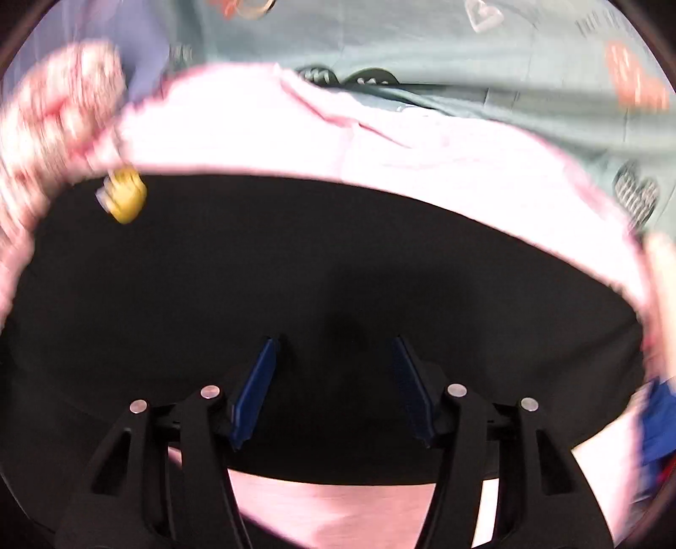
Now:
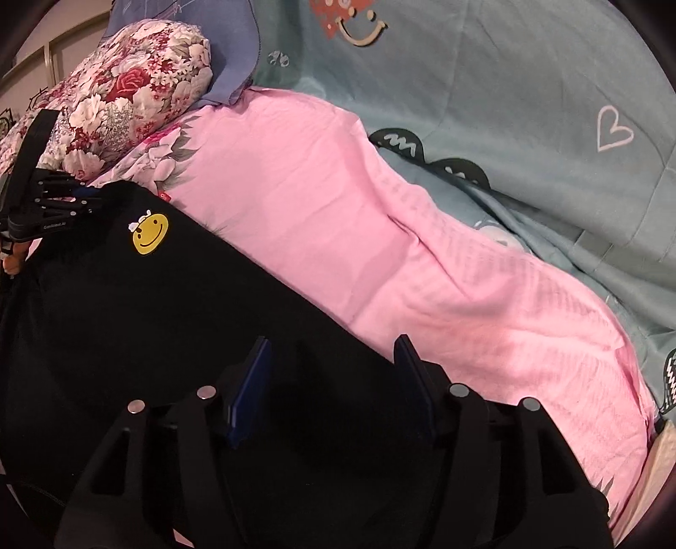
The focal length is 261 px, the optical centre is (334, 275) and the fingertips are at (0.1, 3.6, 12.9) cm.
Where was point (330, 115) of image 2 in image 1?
[247, 73]
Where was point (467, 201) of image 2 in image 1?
[383, 99]
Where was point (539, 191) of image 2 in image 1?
[440, 71]
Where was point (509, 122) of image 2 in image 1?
[397, 32]
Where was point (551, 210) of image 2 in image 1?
[455, 82]
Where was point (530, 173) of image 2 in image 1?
[427, 61]
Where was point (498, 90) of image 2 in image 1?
[381, 12]
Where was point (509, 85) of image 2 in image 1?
[389, 6]
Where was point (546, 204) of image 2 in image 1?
[449, 79]
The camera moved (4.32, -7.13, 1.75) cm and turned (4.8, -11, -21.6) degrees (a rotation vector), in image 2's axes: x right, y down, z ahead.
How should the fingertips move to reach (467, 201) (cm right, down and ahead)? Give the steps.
In image 1: (383, 99)
Lens distortion: too large to triangulate
Estimated depth ~ 23.0 cm
Right of the camera ~ 13.4 cm
Down from the camera ~ -7.4 cm
Offset = (right, down, depth) - fingertips = (13.4, -7.4, 23.0) - (0.1, 3.6, 12.9) = (13.3, -11.0, 10.1) cm
Between the fingers? no
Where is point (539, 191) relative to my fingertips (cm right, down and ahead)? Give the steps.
In image 1: (440, 71)
Lens distortion: too large to triangulate
Estimated depth ~ 18.1 cm
Right of the camera ~ 19.5 cm
Down from the camera ~ -8.0 cm
Offset = (right, down, depth) - fingertips = (19.5, -8.0, 18.1) - (0.1, 3.6, 12.9) = (19.4, -11.6, 5.2) cm
Between the fingers? no
